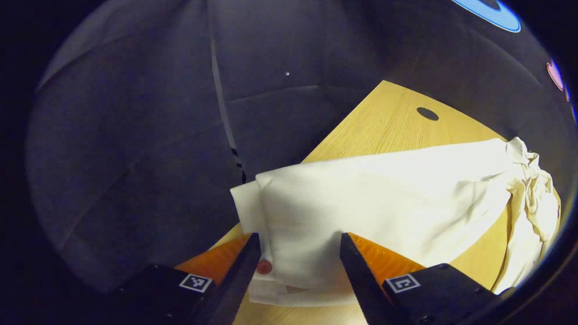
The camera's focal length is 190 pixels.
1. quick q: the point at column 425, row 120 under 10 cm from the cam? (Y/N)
N
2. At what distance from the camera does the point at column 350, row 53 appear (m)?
0.38 m
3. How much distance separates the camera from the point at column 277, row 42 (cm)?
36 cm
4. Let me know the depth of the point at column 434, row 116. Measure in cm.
32 cm
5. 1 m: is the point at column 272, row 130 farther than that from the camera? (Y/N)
N
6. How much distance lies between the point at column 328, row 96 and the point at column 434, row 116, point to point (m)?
0.30 m
